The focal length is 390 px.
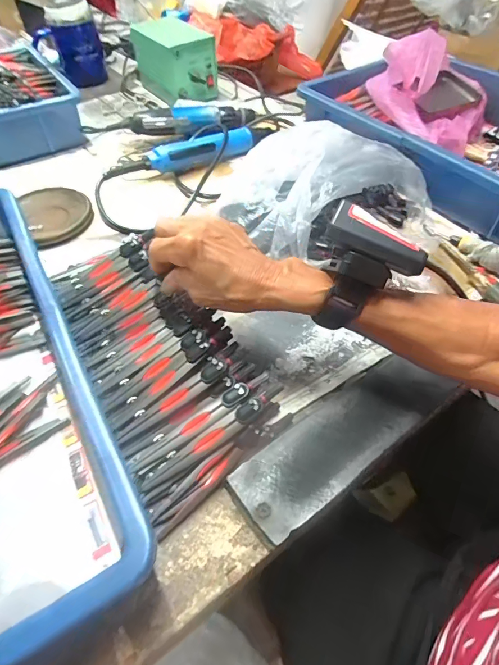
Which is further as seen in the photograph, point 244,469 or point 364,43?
point 364,43

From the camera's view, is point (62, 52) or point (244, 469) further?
point (62, 52)

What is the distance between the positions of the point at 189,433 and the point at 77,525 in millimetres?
99

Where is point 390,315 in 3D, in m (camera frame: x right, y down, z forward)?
(0.099, -0.012, 0.277)

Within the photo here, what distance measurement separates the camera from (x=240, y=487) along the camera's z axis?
289 millimetres

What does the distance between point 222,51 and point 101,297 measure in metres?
0.71

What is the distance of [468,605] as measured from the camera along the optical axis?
29.7 centimetres

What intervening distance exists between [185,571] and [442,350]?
9.08 inches

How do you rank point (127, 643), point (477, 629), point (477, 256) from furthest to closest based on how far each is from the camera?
point (477, 256) → point (477, 629) → point (127, 643)

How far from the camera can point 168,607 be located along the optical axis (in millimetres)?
253

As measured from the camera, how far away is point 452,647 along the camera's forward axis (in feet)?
0.93

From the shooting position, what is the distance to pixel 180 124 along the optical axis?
61.1 cm

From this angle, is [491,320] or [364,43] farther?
[364,43]

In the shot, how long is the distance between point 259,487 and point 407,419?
0.13 metres

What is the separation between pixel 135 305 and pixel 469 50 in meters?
0.86

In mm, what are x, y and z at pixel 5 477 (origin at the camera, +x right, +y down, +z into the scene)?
(-185, 110, 299)

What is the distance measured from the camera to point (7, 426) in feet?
1.04

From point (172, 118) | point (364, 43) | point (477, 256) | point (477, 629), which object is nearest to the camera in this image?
point (477, 629)

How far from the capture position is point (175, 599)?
256 mm

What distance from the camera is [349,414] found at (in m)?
0.32

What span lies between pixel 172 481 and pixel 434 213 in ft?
1.47

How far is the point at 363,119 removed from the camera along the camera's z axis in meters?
0.52

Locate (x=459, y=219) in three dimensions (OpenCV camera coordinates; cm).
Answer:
(26.5, -14.3, 49.6)
